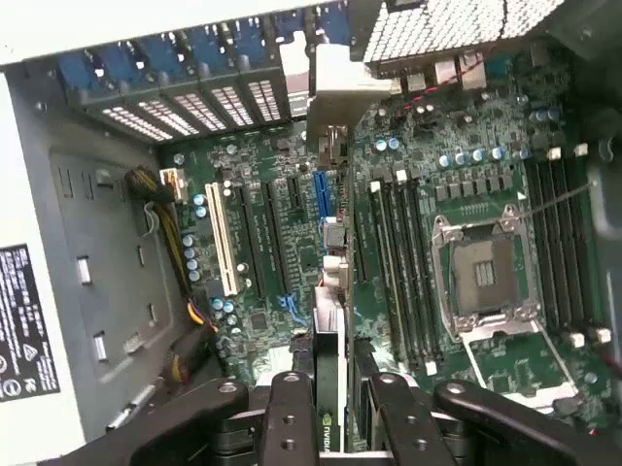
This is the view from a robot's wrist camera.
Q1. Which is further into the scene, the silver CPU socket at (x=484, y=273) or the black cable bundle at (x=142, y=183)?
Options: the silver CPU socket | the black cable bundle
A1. the silver CPU socket

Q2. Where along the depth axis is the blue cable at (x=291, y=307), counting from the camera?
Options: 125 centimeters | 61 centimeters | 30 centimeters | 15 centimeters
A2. 30 centimeters

